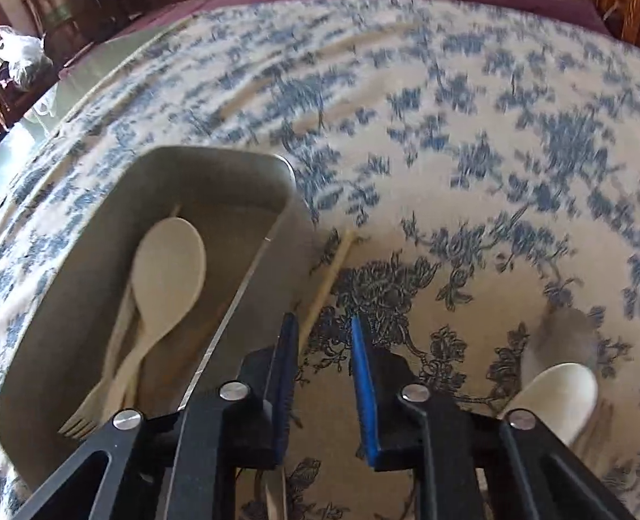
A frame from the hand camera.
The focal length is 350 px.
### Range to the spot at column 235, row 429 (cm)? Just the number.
7.2

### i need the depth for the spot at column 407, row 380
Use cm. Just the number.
8.9

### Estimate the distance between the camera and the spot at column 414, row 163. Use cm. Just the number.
21.6

